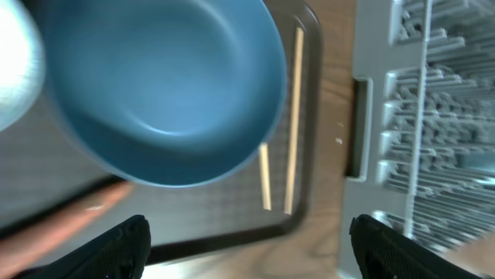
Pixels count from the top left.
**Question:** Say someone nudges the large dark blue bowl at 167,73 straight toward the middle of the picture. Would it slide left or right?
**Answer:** right

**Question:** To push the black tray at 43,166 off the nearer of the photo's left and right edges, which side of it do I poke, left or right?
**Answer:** right

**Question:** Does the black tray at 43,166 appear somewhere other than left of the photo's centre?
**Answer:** no

